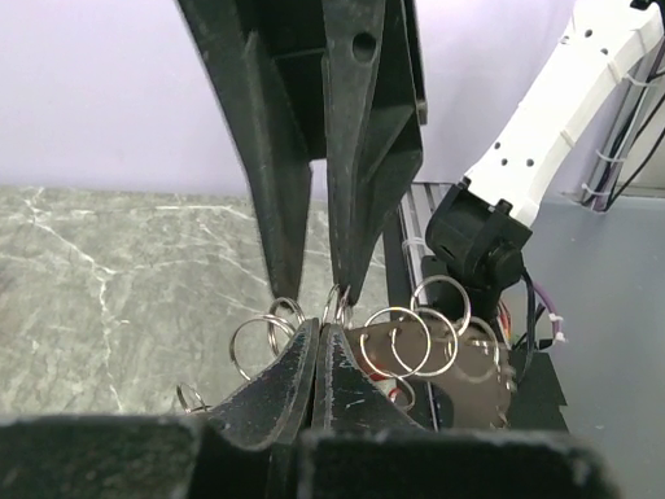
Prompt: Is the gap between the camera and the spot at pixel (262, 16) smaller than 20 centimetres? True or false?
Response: true

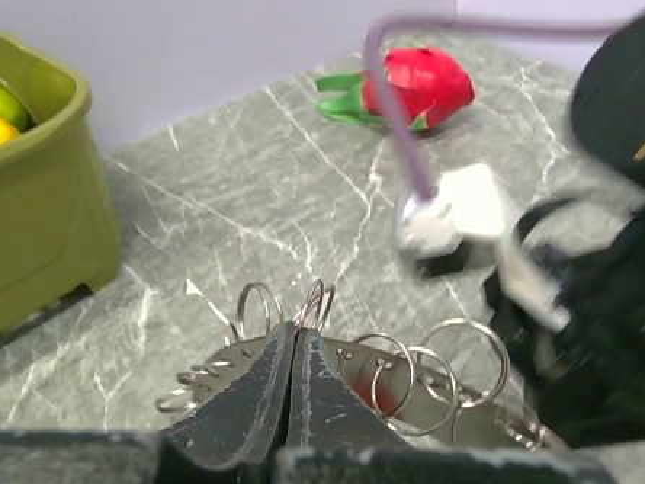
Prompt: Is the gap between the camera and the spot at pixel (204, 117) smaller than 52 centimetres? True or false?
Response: false

